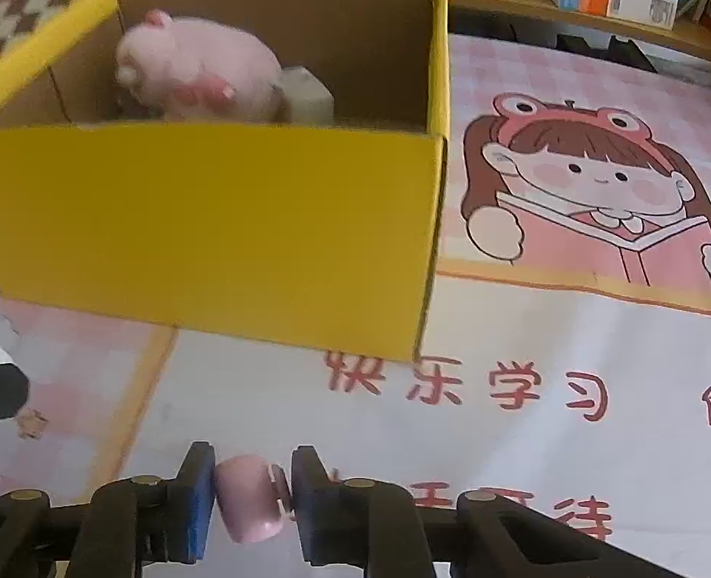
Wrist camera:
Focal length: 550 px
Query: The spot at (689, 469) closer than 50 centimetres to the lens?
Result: Yes.
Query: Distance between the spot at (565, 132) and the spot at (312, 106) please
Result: 19.7 centimetres.
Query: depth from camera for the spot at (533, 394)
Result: 24.0 centimetres.
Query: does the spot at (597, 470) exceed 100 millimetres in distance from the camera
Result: Yes.
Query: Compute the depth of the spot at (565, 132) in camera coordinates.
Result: 39.1 centimetres.
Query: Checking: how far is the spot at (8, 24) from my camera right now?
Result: 43.5 centimetres.
